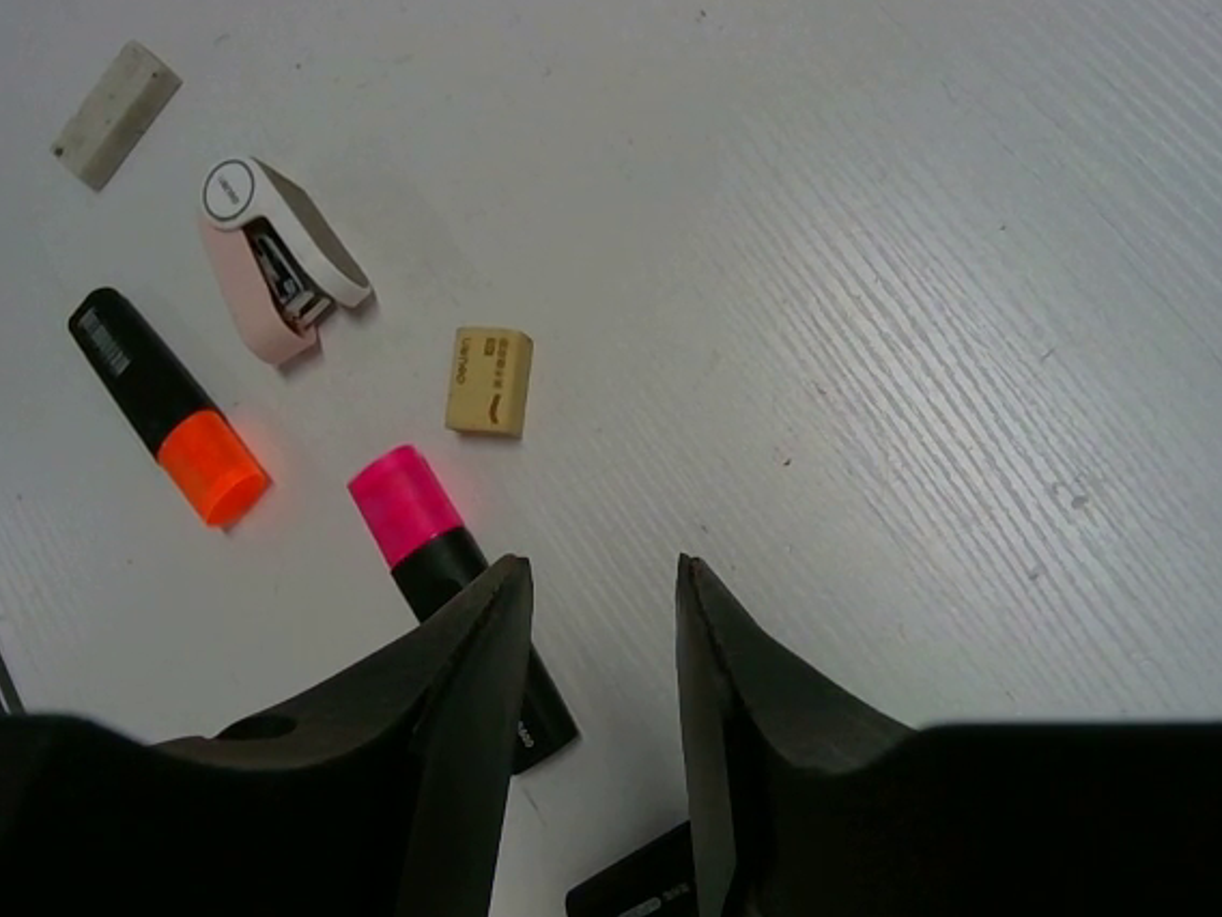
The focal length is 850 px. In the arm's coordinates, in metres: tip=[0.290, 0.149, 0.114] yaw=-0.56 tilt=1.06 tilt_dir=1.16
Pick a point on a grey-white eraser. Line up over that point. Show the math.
Grey-white eraser: pixel (136, 85)
Spot straight below the gripper: (704, 592)
Error right in the image: about -0.215 m
Error up in the image: about 0.189 m
Image right, in the arm's axes = (cos(yaw), sin(yaw)) = (cos(-0.56), sin(-0.56)) = (0.847, -0.531)
Image up, in the arm's axes = (-sin(yaw), cos(yaw)) = (0.531, 0.847)
Move = error right * image right + error up * image up = -0.215 * (0.847, -0.531) + 0.189 * (0.531, 0.847) = (-0.082, 0.274) m
Target = tip + move = (0.290, 0.149) + (-0.082, 0.274) = (0.208, 0.423) m
Distance to move = sqrt((-0.082)^2 + 0.274^2) = 0.286 m
Lined up already (within 0.02 m)? 0.286 >= 0.02, so no
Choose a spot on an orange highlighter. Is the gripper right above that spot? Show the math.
Orange highlighter: pixel (190, 438)
Spot straight below the gripper: (704, 592)
Error right in the image: about -0.173 m
Error up in the image: about 0.050 m
Image right, in the arm's axes = (cos(yaw), sin(yaw)) = (cos(-0.56), sin(-0.56)) = (0.847, -0.531)
Image up, in the arm's axes = (-sin(yaw), cos(yaw)) = (0.531, 0.847)
Move = error right * image right + error up * image up = -0.173 * (0.847, -0.531) + 0.050 * (0.531, 0.847) = (-0.120, 0.134) m
Target = tip + move = (0.290, 0.149) + (-0.120, 0.134) = (0.170, 0.283) m
Distance to move = sqrt((-0.120)^2 + 0.134^2) = 0.180 m
Lined up (within 0.02 m)? 0.180 >= 0.02, so no
